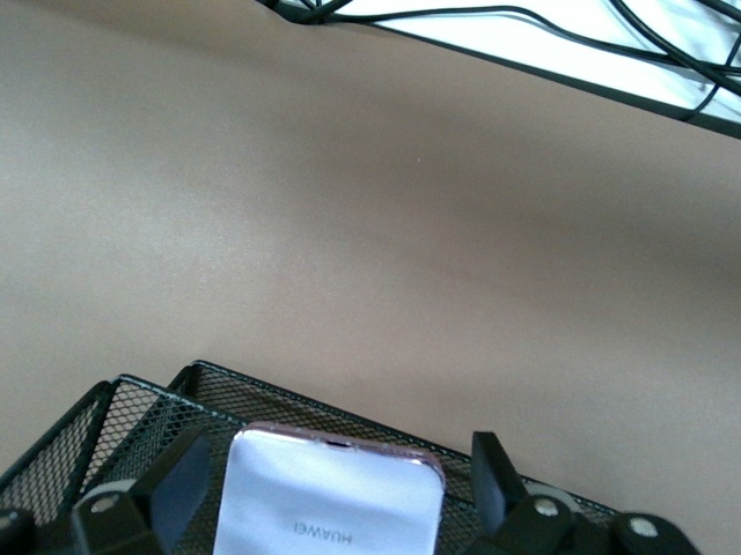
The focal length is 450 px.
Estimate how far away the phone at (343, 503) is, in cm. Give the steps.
Actual size ≈ 7.4 cm
Edge pixels: (223, 486), (439, 518)
Size in pixels = √((439 - 223)² + (518 - 486)²) = 218 px
Distance from the camera = focal length · actual size / size in pixels = 450 · 7.4 / 218 = 15.3 cm
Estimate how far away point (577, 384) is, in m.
0.235
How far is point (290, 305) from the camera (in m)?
0.241
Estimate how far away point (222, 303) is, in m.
0.242
